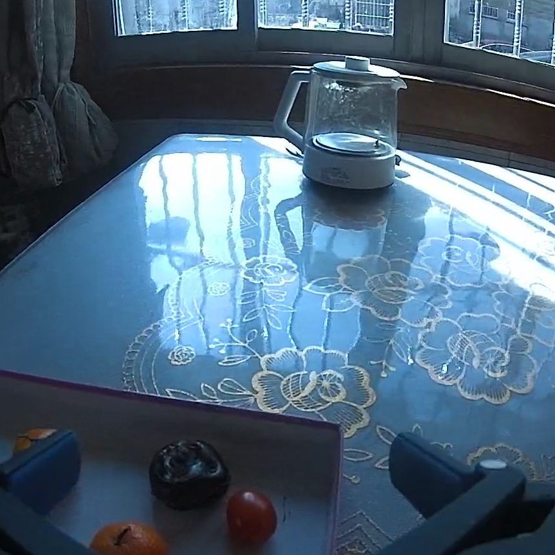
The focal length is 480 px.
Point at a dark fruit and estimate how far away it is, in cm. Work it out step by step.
Location: (188, 474)
Endpoints: (150, 486), (223, 462)
Apparent span = sqrt((223 - 150)^2 + (486 - 462)^2) = 77 px
Actual span ≈ 4.3 cm
Distance from the camera = focal length * actual span / apparent span = 480 * 4.3 / 77 = 26.8 cm
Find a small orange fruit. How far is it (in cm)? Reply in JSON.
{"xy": [135, 546], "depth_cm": 20.3}
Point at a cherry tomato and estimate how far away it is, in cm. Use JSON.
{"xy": [249, 511], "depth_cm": 23.1}
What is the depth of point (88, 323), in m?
0.399
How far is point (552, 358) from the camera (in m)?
0.345
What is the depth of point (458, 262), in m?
0.471
